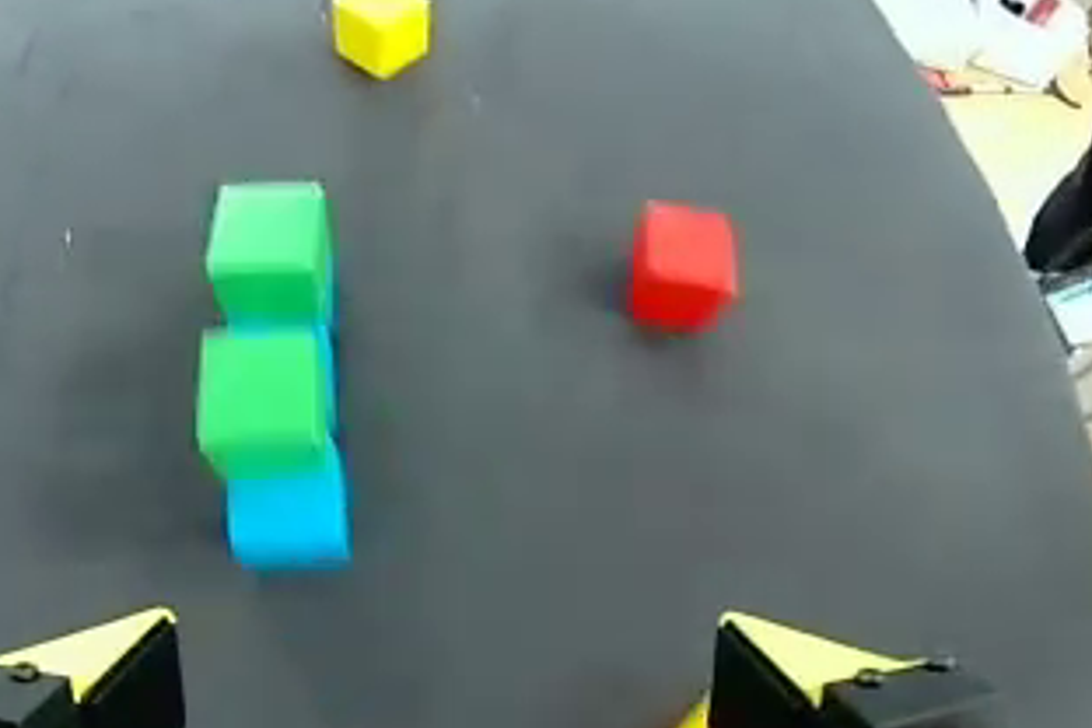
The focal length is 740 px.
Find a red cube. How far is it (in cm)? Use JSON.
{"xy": [684, 250], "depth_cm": 23.8}
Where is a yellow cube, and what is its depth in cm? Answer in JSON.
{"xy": [383, 22], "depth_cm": 28.8}
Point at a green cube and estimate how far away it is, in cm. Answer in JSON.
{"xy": [264, 236], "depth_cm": 19.8}
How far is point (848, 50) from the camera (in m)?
0.349
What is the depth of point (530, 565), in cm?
21.8
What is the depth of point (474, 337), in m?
0.254
